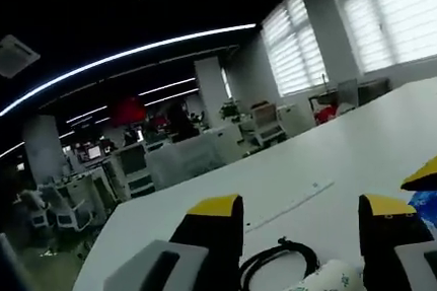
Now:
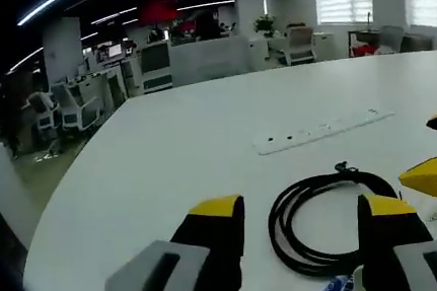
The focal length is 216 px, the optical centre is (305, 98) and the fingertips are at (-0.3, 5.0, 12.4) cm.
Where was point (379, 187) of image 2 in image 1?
[310, 256]
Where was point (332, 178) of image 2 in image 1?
[276, 250]
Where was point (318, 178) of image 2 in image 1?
[266, 252]
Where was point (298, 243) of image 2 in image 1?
out of view
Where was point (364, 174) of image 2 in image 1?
[298, 245]
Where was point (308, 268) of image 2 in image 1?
out of view
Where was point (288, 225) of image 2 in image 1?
[245, 287]
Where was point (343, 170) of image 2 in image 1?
[283, 243]
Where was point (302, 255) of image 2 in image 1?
out of view
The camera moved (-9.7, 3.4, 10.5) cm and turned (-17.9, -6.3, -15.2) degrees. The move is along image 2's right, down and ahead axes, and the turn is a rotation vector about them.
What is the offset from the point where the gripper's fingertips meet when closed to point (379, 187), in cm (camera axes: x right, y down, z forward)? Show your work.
Match in image 1: (310, 256)
Lens distortion: too large to triangulate
Estimated depth ≈ 21.1 cm
Right of the camera ≈ 8.1 cm
Down from the camera ≈ 9.7 cm
From the fingertips = (right, down, depth) - fingertips = (8.1, 9.7, 21.1) - (-0.3, 5.0, 12.4) = (8.4, 4.7, 8.7) cm
Between the fingers? no
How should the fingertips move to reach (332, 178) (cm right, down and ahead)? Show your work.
Match in image 1: (276, 250)
Lens distortion: too large to triangulate
Estimated depth ≈ 24.6 cm
Right of the camera ≈ 3.2 cm
Down from the camera ≈ 9.7 cm
From the fingertips = (right, down, depth) - fingertips = (3.2, 9.7, 24.6) - (-0.3, 5.0, 12.4) = (3.5, 4.7, 12.2) cm
Between the fingers? no
